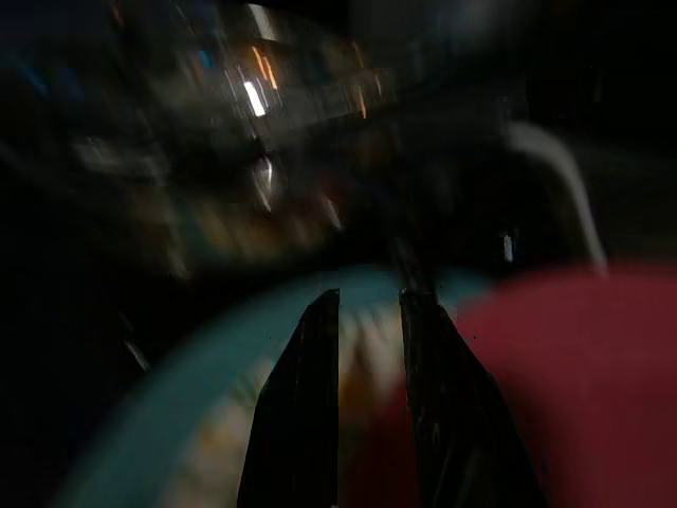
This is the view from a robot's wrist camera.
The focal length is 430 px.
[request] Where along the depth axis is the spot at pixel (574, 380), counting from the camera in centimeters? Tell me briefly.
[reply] 14.7 cm from the camera.
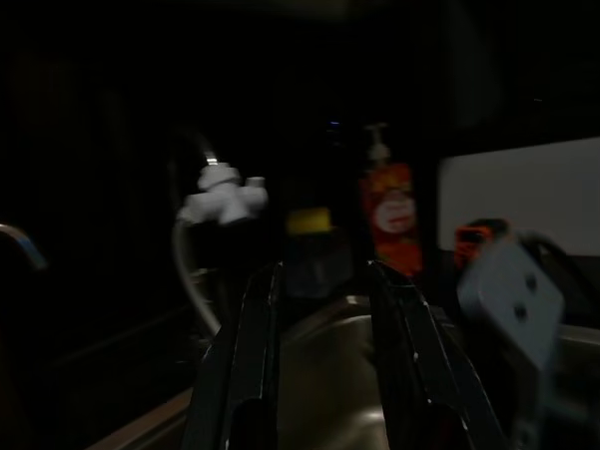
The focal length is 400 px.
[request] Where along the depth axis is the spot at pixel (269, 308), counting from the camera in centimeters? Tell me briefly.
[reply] 8.5 cm from the camera.
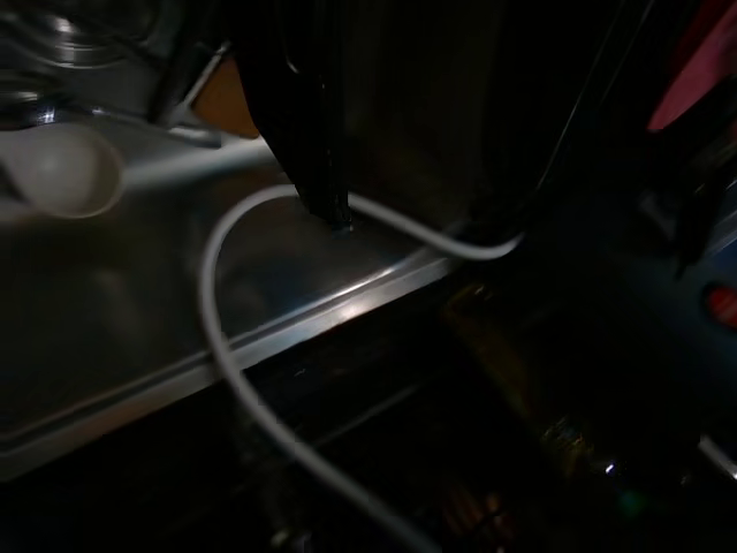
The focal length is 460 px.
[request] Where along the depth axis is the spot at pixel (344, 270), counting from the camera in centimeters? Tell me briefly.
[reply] 43.8 cm from the camera.
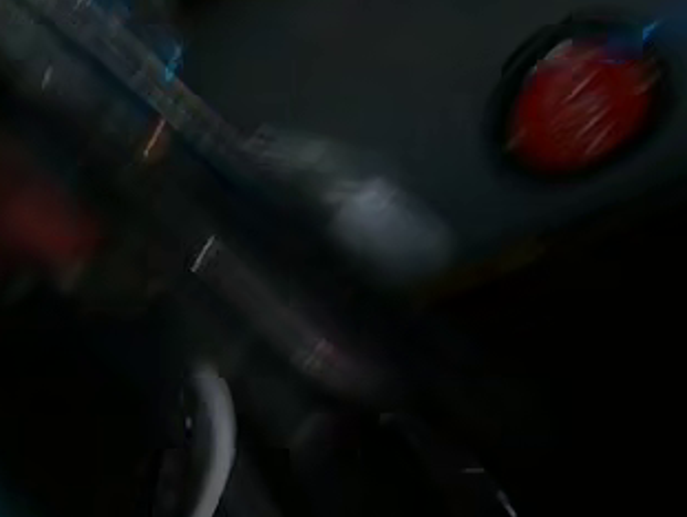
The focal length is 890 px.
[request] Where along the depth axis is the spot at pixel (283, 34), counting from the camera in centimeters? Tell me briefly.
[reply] 25.6 cm from the camera.
